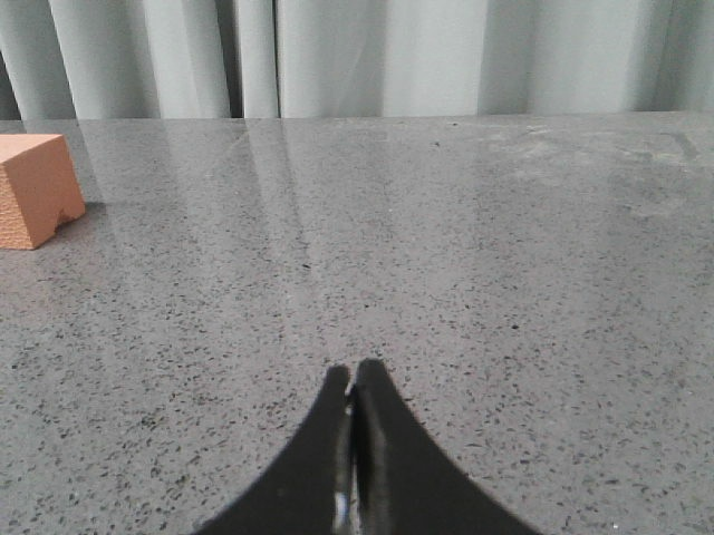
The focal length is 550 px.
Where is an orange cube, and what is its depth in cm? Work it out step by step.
Position in the image: (36, 187)
Opposite edges: (42, 134), (42, 243)
Size in the image = 243 - 134 = 109 px
Real size ~ 7.5 cm
Depth = focal length * real size / size in the image = 550 * 7.5 / 109 = 37.8 cm
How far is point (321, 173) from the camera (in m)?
0.48
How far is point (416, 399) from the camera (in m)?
0.23
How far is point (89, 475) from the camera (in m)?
0.20
